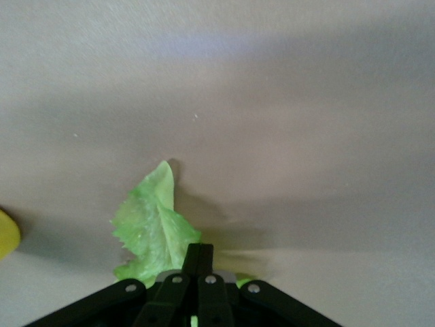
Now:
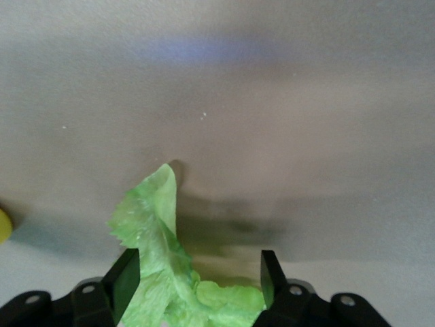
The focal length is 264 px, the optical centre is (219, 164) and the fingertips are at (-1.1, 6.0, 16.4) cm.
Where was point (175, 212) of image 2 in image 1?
[173, 208]
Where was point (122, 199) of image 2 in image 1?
[125, 200]
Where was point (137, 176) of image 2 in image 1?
[139, 176]
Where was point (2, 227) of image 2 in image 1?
[10, 238]
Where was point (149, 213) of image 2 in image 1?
[149, 212]
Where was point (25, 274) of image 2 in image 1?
[29, 289]
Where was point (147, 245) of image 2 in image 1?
[147, 244]
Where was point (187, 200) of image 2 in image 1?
[184, 197]
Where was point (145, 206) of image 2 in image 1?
[145, 205]
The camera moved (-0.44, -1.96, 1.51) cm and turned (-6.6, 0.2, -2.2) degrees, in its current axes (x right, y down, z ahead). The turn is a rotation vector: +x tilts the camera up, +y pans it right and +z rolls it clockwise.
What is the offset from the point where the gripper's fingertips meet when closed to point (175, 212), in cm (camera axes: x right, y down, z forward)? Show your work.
Same point in image 1: (173, 208)
Lens distortion: small
Without the rotation = (173, 208) rotated by (6.6, -0.2, 2.2) degrees = (172, 175)
Shift in y = 175 - 212 = -37 px
Pixels from centre = 175 - 164 = 11 px
Depth = (focal length × move down - pixels from centre × move ahead) / shift = (264 × (-1.96) - 11 × 1.51) / (-37) = (-517.44 - 16.61) / (-37) = -534.05 / (-37) = 14.4 cm
Right of the camera = (x - centre x) × depth / focal length = (175 - 219) × 14.4 / 264 = -2.4 cm
Down from the camera = (y - centre y) × depth / focal length = (212 - 164) × 14.4 / 264 = 2.6 cm
From the fingertips = (right, down, depth) - fingertips = (-2.4, 2.6, 14.4) - (-1.1, 6.0, 16.4) = (-1.3, -3.4, -2.0) cm
Between the fingers? no
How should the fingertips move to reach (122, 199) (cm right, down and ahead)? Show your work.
Same point in image 1: (125, 200)
Lens distortion: small
Without the rotation = (125, 200) rotated by (6.6, -0.2, 2.2) degrees = (124, 166)
Shift in y = 166 - 199 = -33 px
Pixels from centre = 166 - 164 = 2 px
Depth = (focal length × move down - pixels from centre × move ahead) / shift = (264 × (-1.96) - 2 × 1.51) / (-33) = (-517.44 - 3.02) / (-33) = -520.46 / (-33) = 15.8 cm
Right of the camera = (x - centre x) × depth / focal length = (122 - 219) × 15.8 / 264 = -5.8 cm
Down from the camera = (y - centre y) × depth / focal length = (199 - 164) × 15.8 / 264 = 2.1 cm
From the fingertips = (right, down, depth) - fingertips = (-5.8, 2.1, 15.8) - (-1.1, 6.0, 16.4) = (-4.7, -3.9, -0.6) cm
Between the fingers? no
